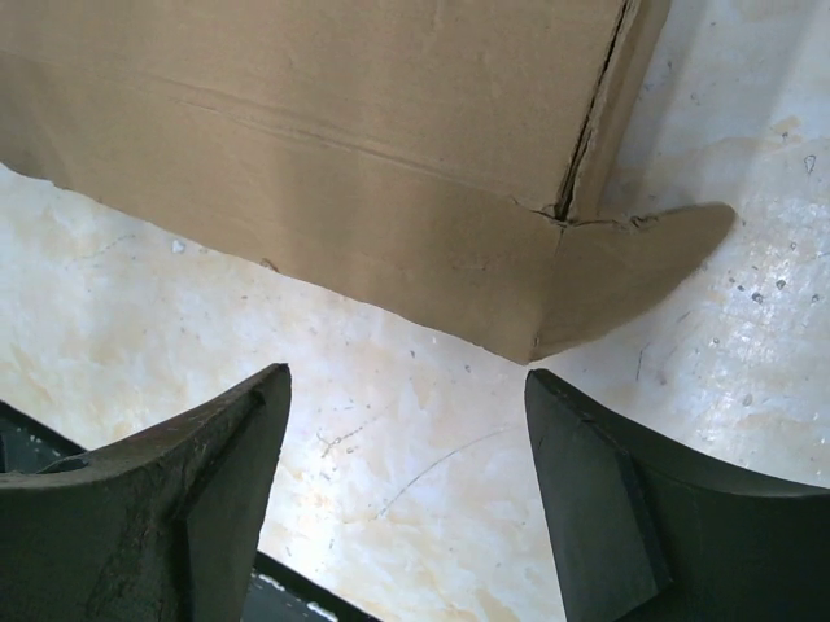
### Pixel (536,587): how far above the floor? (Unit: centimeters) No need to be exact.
Its height is 0 cm.

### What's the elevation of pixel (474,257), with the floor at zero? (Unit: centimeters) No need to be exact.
It's 7 cm up.

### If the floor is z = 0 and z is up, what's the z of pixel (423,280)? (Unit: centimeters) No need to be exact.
It's 7 cm up.

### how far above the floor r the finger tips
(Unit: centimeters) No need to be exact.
I'd estimate 6 cm.

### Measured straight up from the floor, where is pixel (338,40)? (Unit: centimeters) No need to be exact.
Its height is 7 cm.

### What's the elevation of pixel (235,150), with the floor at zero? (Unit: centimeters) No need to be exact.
It's 6 cm up.

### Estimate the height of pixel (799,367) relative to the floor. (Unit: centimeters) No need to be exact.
It's 0 cm up.

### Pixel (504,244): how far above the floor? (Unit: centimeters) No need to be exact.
It's 7 cm up.

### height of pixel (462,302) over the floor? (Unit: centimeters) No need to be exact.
It's 7 cm up.

